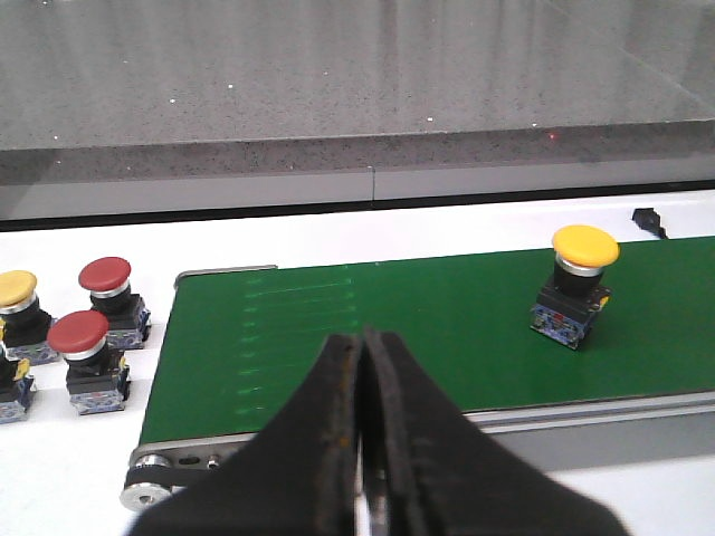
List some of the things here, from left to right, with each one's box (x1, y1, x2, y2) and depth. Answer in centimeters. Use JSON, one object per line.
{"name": "small black object", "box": [0, 343, 34, 424], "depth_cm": 39.3}
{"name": "small black object", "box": [131, 329, 627, 536], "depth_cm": 11.0}
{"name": "green board", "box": [140, 238, 715, 444], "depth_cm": 37.1}
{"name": "small black object", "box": [631, 208, 668, 239], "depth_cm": 59.4}

